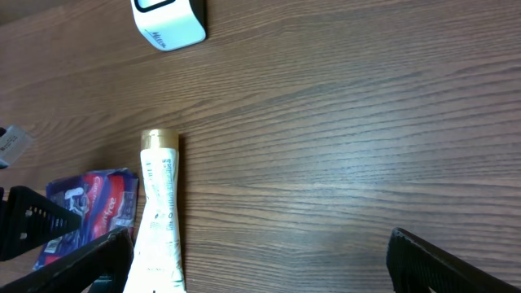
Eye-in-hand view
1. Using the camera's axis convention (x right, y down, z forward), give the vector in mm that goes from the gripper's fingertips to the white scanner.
[-116, -204, 257]
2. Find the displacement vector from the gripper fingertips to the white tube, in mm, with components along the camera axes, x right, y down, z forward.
[-119, 111, 215]
